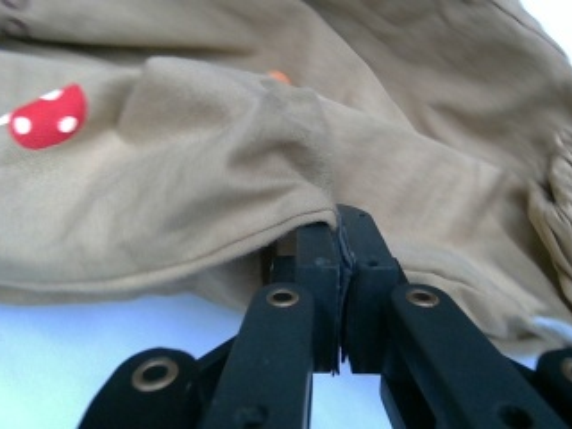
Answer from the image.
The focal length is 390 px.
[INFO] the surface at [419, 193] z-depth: 0.168 m.
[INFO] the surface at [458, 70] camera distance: 0.190 m.
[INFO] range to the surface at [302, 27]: 0.192 m.
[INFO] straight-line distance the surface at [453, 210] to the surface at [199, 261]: 0.120 m.
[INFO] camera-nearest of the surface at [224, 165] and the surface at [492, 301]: The surface at [224, 165].
